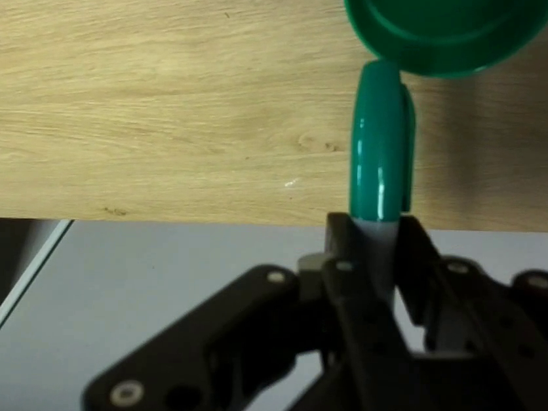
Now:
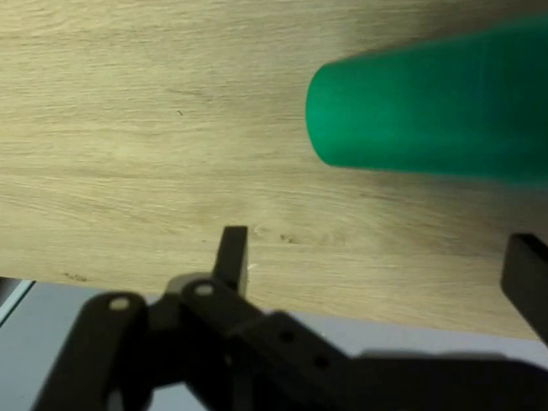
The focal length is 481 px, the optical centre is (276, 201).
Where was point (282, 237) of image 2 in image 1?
[326, 146]
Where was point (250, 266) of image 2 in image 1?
[294, 183]
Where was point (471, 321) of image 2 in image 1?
[515, 218]
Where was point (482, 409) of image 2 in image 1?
on the gripper
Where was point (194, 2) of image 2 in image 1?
out of view
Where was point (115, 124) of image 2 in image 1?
[160, 35]
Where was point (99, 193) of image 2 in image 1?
[142, 114]
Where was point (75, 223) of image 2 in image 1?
[116, 151]
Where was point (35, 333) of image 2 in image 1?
[62, 292]
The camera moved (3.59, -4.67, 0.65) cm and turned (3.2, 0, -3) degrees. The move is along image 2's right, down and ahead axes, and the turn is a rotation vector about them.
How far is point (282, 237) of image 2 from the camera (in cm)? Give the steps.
Match in image 1: (326, 146)
Lens distortion: small
With the camera's turn undone = (326, 146) rotated by (-3.2, 0, 3) degrees = (328, 176)
Parallax in y = 176 - 237 = -61 px
Pixels from centre = 176 - 201 = -25 px
Depth = (focal length * move down - pixels from centre * move ahead) / parallax = (481 * (-4.67) - (-25) * 0.65) / (-61) = (-2246.27 - (-16.25)) / (-61) = -2230.02 / (-61) = 36.6 cm
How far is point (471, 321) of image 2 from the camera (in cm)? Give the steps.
Match in image 1: (515, 218)
Lens distortion: small
With the camera's turn undone = (515, 218) rotated by (-3.2, 0, 3) degrees = (514, 258)
Parallax in y = 258 - 321 = -63 px
Pixels from centre = 258 - 201 = 57 px
Depth = (focal length * move down - pixels from centre * move ahead) / parallax = (481 * (-4.67) - 57 * 0.65) / (-63) = (-2246.27 - 37.05) / (-63) = -2283.32 / (-63) = 36.2 cm
